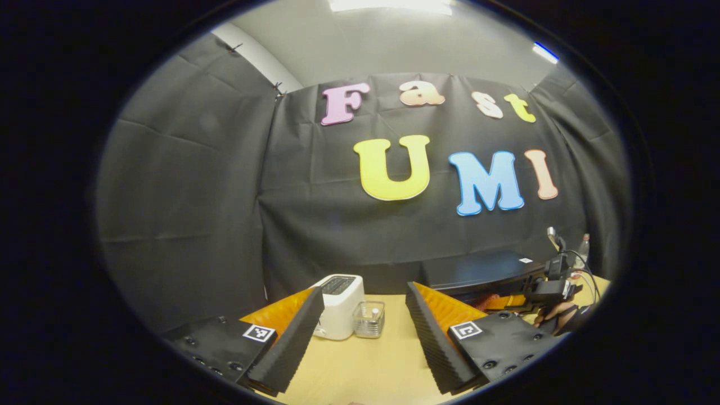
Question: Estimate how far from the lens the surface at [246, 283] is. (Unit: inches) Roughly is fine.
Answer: 23in

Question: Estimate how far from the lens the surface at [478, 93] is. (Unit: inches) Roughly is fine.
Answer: 29in

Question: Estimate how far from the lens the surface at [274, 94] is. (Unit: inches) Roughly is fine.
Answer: 40in

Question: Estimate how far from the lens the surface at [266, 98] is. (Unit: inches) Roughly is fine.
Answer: 36in

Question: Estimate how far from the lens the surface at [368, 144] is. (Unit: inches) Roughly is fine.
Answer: 32in

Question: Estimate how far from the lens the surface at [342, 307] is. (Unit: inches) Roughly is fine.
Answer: 15in

